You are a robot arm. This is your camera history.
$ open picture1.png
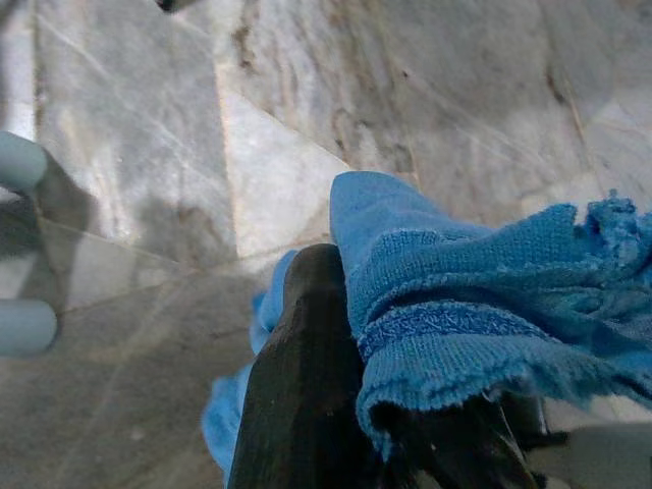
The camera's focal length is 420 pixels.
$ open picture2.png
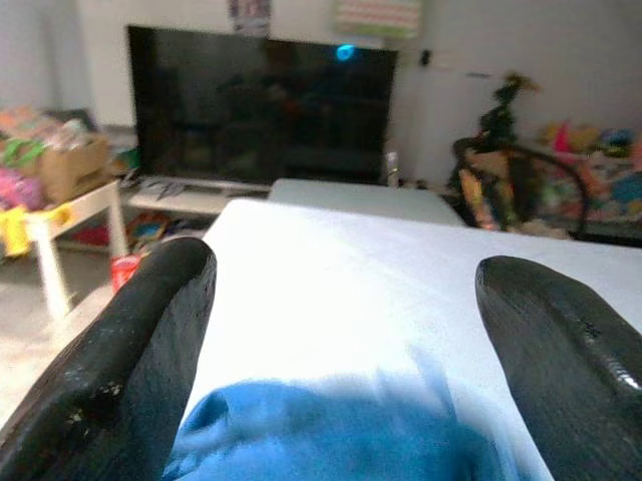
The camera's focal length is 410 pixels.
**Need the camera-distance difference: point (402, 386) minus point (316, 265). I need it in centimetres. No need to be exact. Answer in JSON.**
{"result_cm": -19}

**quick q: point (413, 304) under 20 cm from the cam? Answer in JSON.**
{"result": false}

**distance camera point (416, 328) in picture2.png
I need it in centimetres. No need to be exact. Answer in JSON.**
{"result_cm": 40}

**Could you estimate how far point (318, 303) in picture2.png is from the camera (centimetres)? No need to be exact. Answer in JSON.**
{"result_cm": 43}

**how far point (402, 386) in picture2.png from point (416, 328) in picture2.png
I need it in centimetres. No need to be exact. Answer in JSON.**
{"result_cm": 9}

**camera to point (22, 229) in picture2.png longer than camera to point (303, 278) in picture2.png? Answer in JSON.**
{"result": true}

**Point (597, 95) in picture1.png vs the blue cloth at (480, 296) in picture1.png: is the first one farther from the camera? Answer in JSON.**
{"result": true}

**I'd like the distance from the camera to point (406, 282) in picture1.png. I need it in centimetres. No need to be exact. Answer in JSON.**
{"result_cm": 6}

